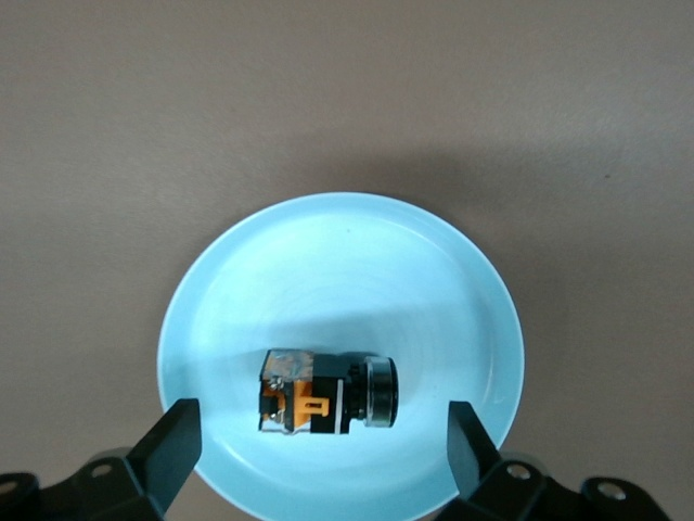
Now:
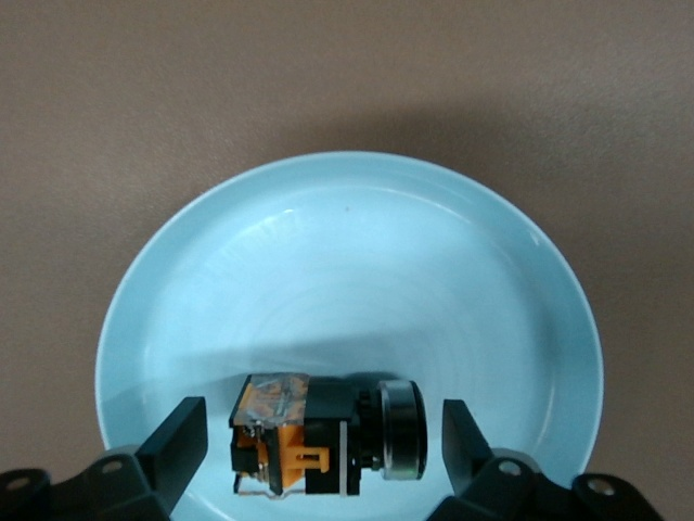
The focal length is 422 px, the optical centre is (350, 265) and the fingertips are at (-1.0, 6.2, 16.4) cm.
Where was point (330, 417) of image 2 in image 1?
[331, 376]
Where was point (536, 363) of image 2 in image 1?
[479, 349]
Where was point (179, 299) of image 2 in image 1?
[221, 291]
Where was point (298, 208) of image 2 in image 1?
[314, 229]
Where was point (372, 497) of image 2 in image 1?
[357, 437]
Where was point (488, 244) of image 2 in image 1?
[447, 261]
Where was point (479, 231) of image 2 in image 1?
[441, 251]
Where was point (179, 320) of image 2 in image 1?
[220, 307]
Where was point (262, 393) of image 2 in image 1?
[280, 361]
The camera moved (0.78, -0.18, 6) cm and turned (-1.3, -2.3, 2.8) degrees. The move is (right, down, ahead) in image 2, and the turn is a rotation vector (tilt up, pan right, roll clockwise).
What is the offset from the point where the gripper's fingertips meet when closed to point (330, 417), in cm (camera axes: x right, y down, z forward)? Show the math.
Same point in image 1: (331, 376)
Lens distortion: small
With the camera's turn undone = (331, 376) rotated by (1.3, 2.3, -2.8) degrees = (353, 366)
Disparity in y = 366 - 417 = -51 px
Pixels from centre = 366 - 265 = 101 px
Depth = (focal length · move down - pixels from centre · move ahead) / disparity = (422 · (-0.18) - 101 · 6) / (-51) = (-75.96 - 606) / (-51) = -681.96 / (-51) = 13.4 cm
Right of the camera = (x - centre x) · depth / focal length = (330 - 350) · 13.4 / 422 = -0.6 cm
Down from the camera = (y - centre y) · depth / focal length = (417 - 265) · 13.4 / 422 = 4.8 cm
From the fingertips = (right, down, depth) - fingertips = (-0.6, 4.8, 13.4) - (-1.0, 6.2, 16.4) = (0.4, -1.4, -3.0) cm
Between the fingers? maybe
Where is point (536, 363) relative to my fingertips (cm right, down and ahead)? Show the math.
Same point in image 1: (479, 349)
Lens distortion: small
With the camera's turn undone = (479, 349) rotated by (1.3, 2.3, -2.8) degrees = (501, 333)
Disparity in x = 501 - 536 = -35 px
Pixels from centre = 501 - 350 = 151 px
Depth = (focal length · move right - pixels from centre · move ahead) / disparity = (422 · 0.78 - 151 · 6) / (-35) = (329.16 - 906) / (-35) = -576.84 / (-35) = 16.5 cm
Right of the camera = (x - centre x) · depth / focal length = (536 - 350) · 16.5 / 422 = 7.3 cm
Down from the camera = (y - centre y) · depth / focal length = (363 - 265) · 16.5 / 422 = 3.8 cm
From the fingertips = (right, down, depth) - fingertips = (7.3, 3.8, 16.5) - (-1.0, 6.2, 16.4) = (8.3, -2.4, 0.1) cm
Between the fingers? no
